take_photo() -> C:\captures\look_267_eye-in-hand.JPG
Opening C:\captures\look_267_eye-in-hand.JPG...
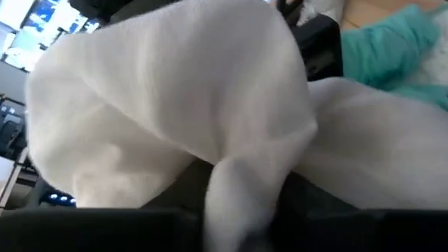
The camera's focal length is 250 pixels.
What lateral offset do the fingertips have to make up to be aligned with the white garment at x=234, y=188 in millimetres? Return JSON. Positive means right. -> {"right_mm": -4}
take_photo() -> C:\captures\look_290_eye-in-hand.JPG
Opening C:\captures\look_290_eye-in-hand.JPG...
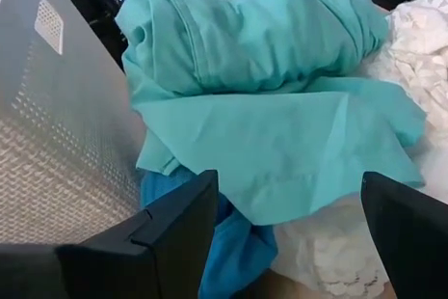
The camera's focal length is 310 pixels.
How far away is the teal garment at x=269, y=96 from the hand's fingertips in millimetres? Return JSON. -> {"estimate_mm": 107}
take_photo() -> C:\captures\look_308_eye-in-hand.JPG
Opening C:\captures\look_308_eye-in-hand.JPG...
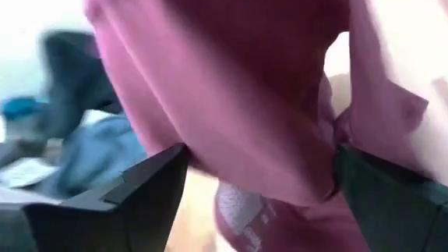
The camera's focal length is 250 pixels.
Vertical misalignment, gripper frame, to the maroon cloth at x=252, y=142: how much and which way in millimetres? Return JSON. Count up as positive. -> {"up_mm": 11}
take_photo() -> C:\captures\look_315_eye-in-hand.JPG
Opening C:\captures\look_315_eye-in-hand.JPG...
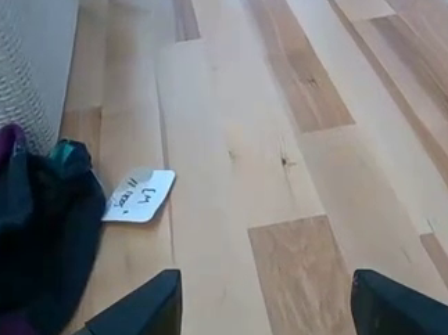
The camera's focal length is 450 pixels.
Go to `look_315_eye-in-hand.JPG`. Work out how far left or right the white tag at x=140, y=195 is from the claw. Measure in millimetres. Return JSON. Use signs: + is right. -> {"right_mm": -63}
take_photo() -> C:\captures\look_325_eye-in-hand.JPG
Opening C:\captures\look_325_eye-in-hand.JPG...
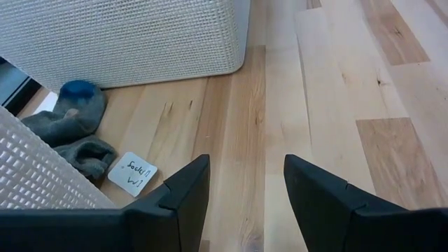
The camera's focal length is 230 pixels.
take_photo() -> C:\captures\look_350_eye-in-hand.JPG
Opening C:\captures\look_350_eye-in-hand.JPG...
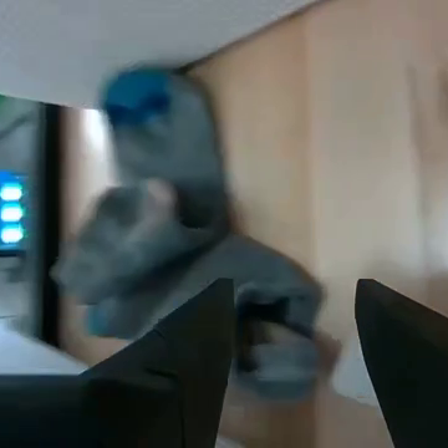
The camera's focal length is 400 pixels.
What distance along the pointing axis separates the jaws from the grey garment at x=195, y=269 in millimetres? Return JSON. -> {"estimate_mm": 67}
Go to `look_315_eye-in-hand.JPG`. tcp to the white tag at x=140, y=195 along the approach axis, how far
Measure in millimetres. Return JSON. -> {"estimate_mm": 170}
